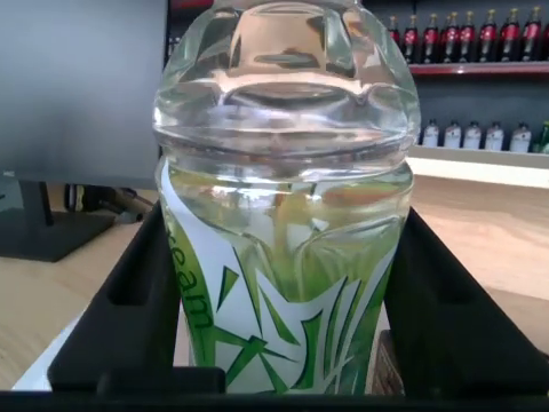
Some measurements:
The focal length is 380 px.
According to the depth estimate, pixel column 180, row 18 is 198.5 cm from the camera.
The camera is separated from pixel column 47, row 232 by 60.3 cm.
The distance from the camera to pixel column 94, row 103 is 54.5 cm.
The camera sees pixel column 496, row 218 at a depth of 49.0 cm.
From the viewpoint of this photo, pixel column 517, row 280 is 49.5 cm away.
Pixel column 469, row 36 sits 173.7 cm from the camera.
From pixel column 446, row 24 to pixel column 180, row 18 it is 134.5 cm.
